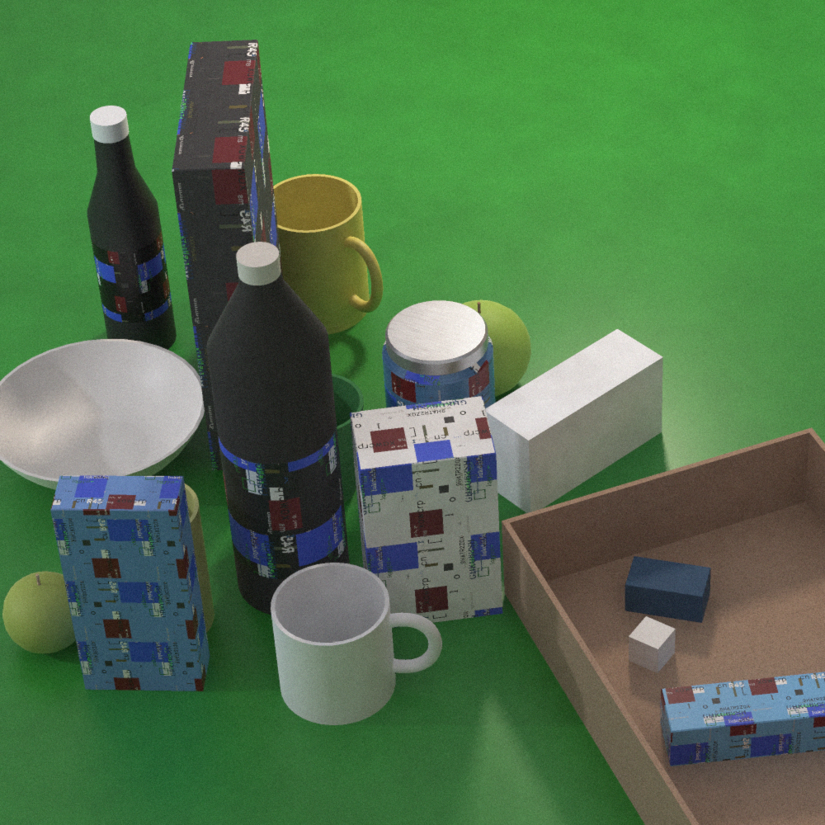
I need the length of the block at (667, 589). In centimetres, please. -> 6
camera to the cube at (652, 644) distance pls
In centimetres, please. -> 183
What width must the gripper clear to close on the block at (667, 589)? In centimetres, please. -> 4
Would a 5 cm slot accommodate the bottle at (275, 430) widthwise? -> No
